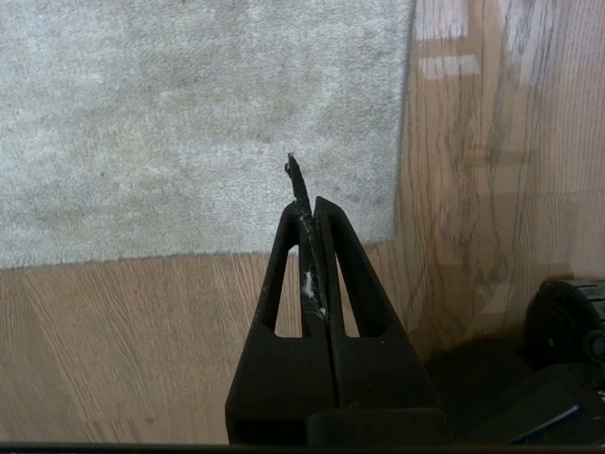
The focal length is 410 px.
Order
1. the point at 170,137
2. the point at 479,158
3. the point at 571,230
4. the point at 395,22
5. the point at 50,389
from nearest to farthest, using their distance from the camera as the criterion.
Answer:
1. the point at 395,22
2. the point at 170,137
3. the point at 479,158
4. the point at 571,230
5. the point at 50,389

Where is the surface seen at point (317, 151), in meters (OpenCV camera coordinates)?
(0.015, -0.080, 0.438)

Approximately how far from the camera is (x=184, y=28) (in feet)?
1.294

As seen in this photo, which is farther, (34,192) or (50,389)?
(50,389)

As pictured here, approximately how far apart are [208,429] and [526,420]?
1.507 feet

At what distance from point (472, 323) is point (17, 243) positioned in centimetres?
59.7

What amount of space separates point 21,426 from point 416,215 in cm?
68.0

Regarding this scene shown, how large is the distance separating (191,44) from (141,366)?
1.427 feet

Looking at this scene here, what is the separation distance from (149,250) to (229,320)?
0.144 m

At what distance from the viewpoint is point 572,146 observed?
18.60 inches

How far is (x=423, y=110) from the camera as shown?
0.449 meters

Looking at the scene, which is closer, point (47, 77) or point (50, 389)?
point (47, 77)

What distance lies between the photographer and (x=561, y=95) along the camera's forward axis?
450mm

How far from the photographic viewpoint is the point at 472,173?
47.9 centimetres

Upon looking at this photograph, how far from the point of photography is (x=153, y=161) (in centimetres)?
44.4

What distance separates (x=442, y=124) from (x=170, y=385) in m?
0.504

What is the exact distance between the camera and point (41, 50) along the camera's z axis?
395 mm

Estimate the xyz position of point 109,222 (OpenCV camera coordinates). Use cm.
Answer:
(-22.8, -0.5, 47.1)

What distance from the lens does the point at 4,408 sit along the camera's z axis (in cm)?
59.9

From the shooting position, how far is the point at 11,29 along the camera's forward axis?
38.6 cm

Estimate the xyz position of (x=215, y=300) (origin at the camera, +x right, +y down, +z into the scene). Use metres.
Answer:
(-0.114, 0.096, 0.530)

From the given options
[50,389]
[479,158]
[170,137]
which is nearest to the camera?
[170,137]
